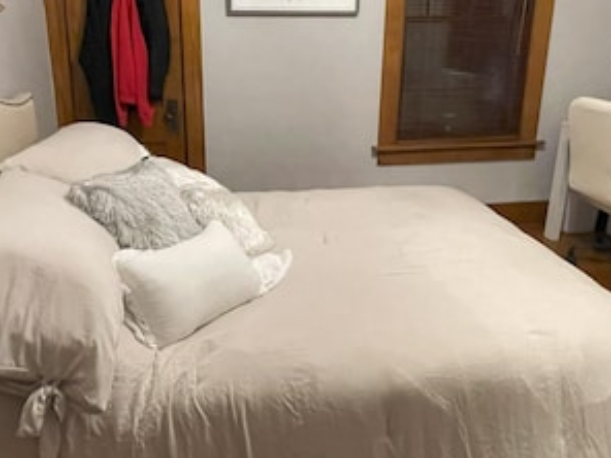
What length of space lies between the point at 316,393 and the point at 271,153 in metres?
2.16

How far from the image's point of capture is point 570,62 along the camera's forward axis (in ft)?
11.1

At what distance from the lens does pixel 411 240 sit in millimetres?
1953

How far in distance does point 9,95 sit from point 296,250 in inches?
55.0

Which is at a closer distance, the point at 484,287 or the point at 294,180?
the point at 484,287

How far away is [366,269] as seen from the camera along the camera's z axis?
1.75 m

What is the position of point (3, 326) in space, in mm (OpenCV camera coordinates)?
(-587, 184, 1050)

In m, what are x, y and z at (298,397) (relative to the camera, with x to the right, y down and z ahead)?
(-0.02, 0.36, 1.24)

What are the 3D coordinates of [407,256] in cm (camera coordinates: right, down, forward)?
(33, 8, 184)

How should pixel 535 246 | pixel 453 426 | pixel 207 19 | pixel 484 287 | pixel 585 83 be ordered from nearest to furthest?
pixel 453 426, pixel 484 287, pixel 535 246, pixel 207 19, pixel 585 83

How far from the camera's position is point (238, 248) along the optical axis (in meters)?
1.60

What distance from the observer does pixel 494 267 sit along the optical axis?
5.75 ft

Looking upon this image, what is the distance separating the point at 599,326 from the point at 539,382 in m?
0.24

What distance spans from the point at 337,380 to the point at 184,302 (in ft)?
1.38

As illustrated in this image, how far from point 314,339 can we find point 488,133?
256 cm

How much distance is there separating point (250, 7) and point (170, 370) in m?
2.24

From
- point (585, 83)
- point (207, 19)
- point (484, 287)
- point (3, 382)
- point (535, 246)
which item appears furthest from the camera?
point (585, 83)

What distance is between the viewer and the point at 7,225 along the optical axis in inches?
47.1

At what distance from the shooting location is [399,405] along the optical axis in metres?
1.28

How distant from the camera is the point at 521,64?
11.0ft

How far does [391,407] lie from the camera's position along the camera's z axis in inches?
50.5

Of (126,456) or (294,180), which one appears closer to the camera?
(126,456)
